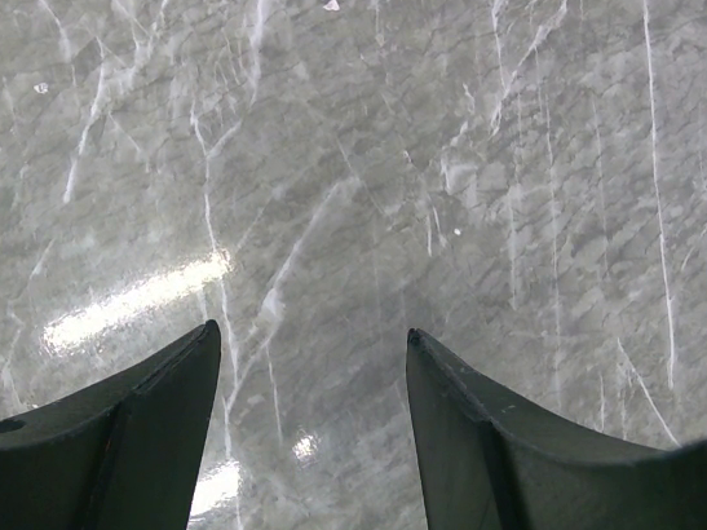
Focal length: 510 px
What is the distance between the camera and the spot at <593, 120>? 336mm
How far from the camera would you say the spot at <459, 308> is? 312mm
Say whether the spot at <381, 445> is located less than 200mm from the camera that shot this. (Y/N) N
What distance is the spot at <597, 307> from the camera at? 327mm
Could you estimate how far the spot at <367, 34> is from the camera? 315mm
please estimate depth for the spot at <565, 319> 323mm
